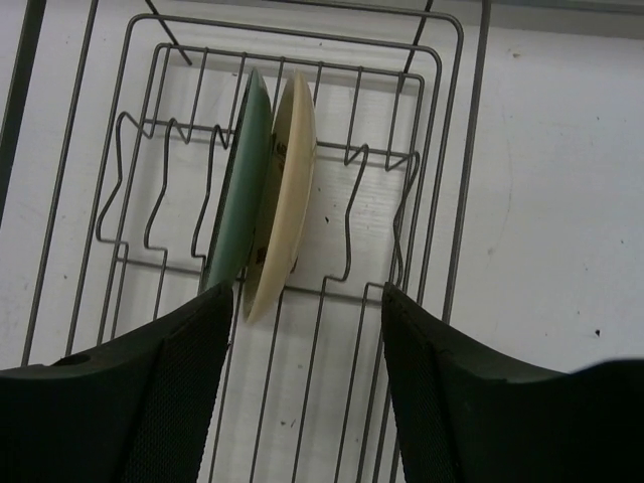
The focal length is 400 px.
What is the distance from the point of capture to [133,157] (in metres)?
0.328

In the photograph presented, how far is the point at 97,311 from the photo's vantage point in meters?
0.323

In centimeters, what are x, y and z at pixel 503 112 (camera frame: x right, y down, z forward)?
(14.3, -10.7, 30.9)

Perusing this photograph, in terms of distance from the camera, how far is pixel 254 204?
181 mm

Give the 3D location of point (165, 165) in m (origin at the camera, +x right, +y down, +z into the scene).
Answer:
(-0.131, -0.068, 0.327)

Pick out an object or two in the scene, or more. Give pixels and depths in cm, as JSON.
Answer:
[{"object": "cream plate", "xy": [286, 191], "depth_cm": 17.0}, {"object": "teal-green plate", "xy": [239, 191], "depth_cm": 17.2}]

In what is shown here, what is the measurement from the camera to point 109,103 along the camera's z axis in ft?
1.095

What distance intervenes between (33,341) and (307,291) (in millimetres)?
235

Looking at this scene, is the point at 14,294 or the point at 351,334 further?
the point at 14,294

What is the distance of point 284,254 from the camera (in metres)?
0.178

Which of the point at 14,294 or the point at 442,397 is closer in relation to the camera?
the point at 442,397

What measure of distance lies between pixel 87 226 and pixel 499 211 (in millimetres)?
337

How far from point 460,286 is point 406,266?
0.146ft

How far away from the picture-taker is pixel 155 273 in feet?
1.057

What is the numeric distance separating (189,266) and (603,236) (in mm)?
325

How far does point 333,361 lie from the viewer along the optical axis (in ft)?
1.009

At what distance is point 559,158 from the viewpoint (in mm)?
304
